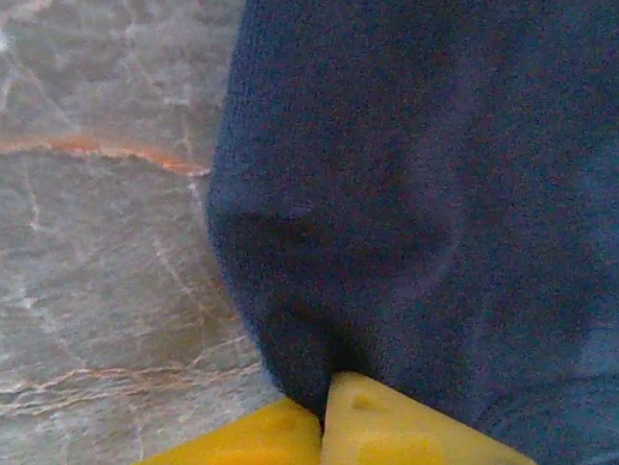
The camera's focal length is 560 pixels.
1. Compute the depth of the surface at column 0, row 313 in camera coordinates. [centimetres] Round it.
~8 cm
2. Estimate the distance between the camera and the surface at column 117, row 13. [centimetres] Round it.
~7 cm
3. Is the surface at column 475, row 4 at less than 5 cm from the camera? Write 1 for yes and 0 for no.
0
